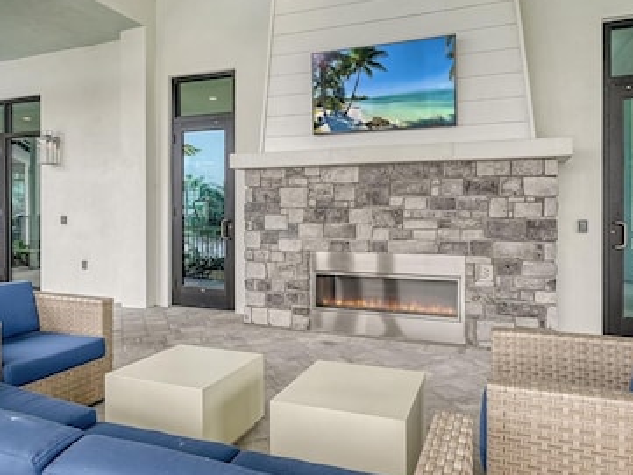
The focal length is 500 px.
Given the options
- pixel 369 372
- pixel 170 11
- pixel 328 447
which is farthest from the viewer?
pixel 170 11

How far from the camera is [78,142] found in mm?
6424

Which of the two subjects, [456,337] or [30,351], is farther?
[456,337]

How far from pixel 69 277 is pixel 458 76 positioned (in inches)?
209

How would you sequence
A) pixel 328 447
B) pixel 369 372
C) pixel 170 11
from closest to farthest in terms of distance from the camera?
1. pixel 328 447
2. pixel 369 372
3. pixel 170 11

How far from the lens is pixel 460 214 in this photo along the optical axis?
4380 mm

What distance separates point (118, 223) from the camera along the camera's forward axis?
6.09m

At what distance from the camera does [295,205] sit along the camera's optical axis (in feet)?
16.2

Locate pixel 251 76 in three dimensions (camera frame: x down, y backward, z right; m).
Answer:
(-1.81, -5.54, -0.73)

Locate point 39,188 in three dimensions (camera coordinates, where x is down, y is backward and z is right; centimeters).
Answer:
(-67, -677, -378)

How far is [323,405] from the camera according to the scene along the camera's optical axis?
2.01 metres

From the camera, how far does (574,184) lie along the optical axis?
14.3 ft

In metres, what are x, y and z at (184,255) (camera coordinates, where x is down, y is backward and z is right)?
(0.21, -6.07, -1.59)

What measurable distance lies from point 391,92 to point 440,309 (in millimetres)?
2030

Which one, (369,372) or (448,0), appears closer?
(369,372)

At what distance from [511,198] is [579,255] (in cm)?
81

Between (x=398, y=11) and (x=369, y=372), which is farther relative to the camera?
(x=398, y=11)

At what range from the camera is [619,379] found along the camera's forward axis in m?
2.12

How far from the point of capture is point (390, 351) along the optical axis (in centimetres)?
421

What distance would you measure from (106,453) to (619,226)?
14.6ft

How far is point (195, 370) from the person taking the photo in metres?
2.50

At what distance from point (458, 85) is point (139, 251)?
3971 millimetres

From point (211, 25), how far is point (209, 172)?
5.56ft
